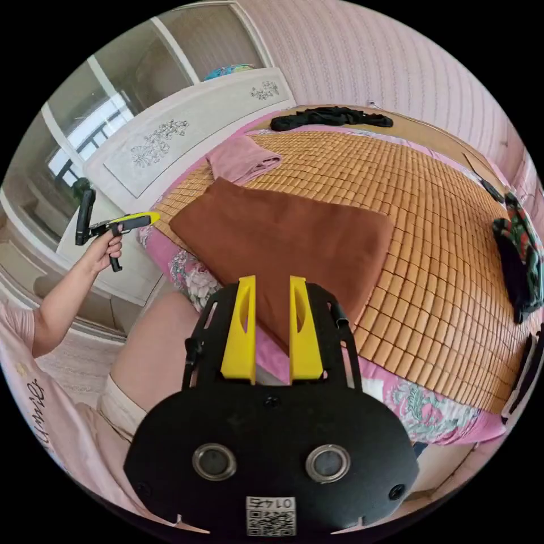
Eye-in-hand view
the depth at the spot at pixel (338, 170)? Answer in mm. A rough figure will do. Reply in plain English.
The distance between the camera and the spot at pixel (338, 170) comes out to 379 millimetres.
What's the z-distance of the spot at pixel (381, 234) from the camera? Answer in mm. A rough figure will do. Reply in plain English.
The distance between the lens and the spot at pixel (381, 234) is 237 millimetres.
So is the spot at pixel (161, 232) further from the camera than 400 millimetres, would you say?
yes
